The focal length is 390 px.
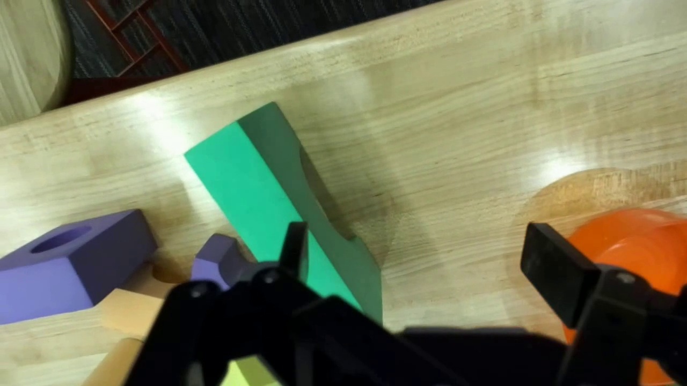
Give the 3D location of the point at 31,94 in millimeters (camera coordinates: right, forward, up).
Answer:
(-484, 611, 153)

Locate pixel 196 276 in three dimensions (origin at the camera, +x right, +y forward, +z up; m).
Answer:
(-0.102, 0.273, -0.058)

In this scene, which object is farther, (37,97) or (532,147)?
(37,97)

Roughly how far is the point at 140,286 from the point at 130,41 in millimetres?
1157

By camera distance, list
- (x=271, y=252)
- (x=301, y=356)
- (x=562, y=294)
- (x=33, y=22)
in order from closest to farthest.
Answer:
1. (x=301, y=356)
2. (x=562, y=294)
3. (x=271, y=252)
4. (x=33, y=22)

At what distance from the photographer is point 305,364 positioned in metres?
0.095

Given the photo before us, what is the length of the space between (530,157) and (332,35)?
0.154 m

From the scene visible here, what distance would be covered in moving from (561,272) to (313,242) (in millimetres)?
121

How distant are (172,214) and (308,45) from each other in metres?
0.163

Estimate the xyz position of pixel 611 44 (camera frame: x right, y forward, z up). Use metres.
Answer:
(0.161, 0.237, 0.090)

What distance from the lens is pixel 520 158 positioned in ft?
0.870

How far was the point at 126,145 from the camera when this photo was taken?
0.934 ft

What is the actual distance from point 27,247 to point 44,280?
0.056 m

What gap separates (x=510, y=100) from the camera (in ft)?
0.828

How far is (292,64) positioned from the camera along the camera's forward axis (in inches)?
10.04

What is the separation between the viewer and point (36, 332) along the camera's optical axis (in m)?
0.358

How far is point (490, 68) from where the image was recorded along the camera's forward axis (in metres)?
0.247

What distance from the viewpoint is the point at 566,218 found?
0.909 feet

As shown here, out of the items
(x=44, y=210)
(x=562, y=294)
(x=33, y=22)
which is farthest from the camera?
(x=33, y=22)

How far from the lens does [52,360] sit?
14.51 inches

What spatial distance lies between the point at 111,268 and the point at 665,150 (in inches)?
14.61

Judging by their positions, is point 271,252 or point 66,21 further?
point 66,21

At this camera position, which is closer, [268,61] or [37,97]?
[268,61]
